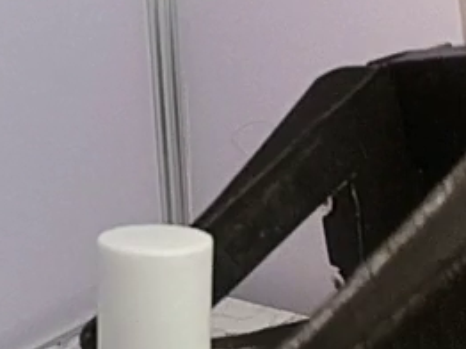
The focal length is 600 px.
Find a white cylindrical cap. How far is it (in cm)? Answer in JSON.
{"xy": [157, 267], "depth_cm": 7.3}
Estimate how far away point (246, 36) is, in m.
0.81
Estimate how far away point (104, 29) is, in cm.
81.5
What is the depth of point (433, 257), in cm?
5.9
